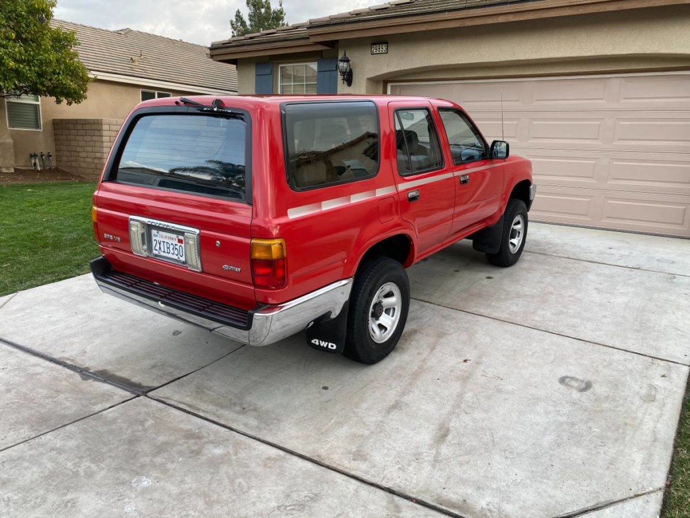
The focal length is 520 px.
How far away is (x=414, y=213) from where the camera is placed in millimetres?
3986

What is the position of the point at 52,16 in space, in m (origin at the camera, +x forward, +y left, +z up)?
(13.09, 7.32, 6.07)

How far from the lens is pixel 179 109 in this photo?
131 inches

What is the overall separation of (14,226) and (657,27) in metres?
9.57

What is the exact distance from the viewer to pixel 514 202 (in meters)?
5.96

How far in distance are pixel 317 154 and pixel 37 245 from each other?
527 centimetres

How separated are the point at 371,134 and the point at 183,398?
7.18 ft

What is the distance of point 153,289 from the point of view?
3449mm

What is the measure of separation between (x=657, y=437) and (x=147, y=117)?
12.3ft

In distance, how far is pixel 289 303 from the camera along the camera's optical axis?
298cm

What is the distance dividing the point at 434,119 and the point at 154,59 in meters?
18.1

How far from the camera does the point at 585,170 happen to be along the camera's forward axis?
27.3 feet

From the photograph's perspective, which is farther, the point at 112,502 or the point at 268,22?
the point at 268,22

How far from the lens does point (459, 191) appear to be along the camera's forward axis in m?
4.64

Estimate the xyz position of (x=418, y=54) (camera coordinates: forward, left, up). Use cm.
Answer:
(906, -127, 354)

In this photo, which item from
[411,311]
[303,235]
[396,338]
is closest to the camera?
[303,235]

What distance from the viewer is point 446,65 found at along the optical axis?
8844mm

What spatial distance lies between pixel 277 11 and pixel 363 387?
134 ft

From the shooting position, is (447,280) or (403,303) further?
(447,280)

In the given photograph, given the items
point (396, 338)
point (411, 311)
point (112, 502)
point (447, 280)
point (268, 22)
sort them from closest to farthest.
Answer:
point (112, 502)
point (396, 338)
point (411, 311)
point (447, 280)
point (268, 22)

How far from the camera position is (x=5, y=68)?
38.9ft

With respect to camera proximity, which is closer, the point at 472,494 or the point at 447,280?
the point at 472,494

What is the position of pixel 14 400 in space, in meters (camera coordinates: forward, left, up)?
(3.32, 2.10, -0.90)
